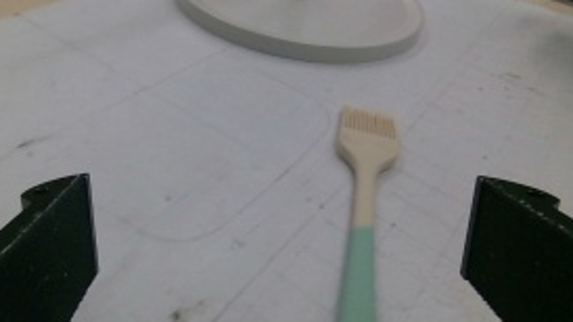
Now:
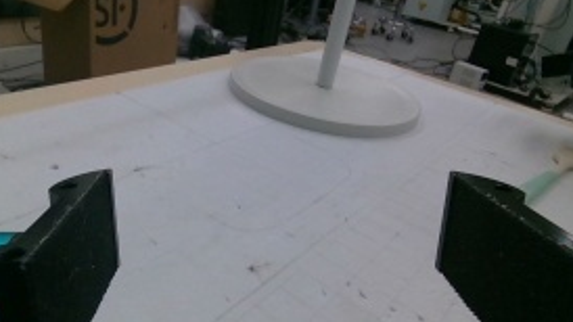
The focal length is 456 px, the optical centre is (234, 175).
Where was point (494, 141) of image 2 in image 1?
[515, 55]
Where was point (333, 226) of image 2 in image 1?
[303, 220]
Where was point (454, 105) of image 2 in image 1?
[464, 5]
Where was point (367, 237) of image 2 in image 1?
[350, 234]
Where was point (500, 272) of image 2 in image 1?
on the gripper
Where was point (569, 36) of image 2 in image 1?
out of view
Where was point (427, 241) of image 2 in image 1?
[434, 233]
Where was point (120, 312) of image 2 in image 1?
out of view
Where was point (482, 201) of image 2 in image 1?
on the gripper
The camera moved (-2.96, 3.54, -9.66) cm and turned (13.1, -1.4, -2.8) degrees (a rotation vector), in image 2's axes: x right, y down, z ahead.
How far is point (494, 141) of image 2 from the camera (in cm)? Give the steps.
Match in image 1: (515, 55)
Lens distortion: small
Corrected for the turn = (515, 55) rotated by (-13.1, 1.4, 2.8) degrees = (525, 175)
Disparity in y = 175 − 141 = 34 px
Pixels from centre = 175 − 175 = 0 px
Depth = (focal length × move down − pixels from centre × move ahead) / disparity = (456 × 3.54 − 0 × (-9.66)) / 34 = (1614.24 − 0) / 34 = 1614.24 / 34 = 47.5 cm
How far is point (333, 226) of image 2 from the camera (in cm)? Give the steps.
Match in image 1: (303, 220)
Lens distortion: small
Corrected for the turn = (303, 220) rotated by (-13.1, 1.4, 2.8) degrees = (313, 334)
Disparity in y = 334 − 226 = 108 px
Pixels from centre = 334 − 175 = 159 px
Depth = (focal length × move down − pixels from centre × move ahead) / disparity = (456 × 3.54 − 159 × (-9.66)) / 108 = (1614.24 − (-1535.94)) / 108 = 3150.18 / 108 = 29.2 cm
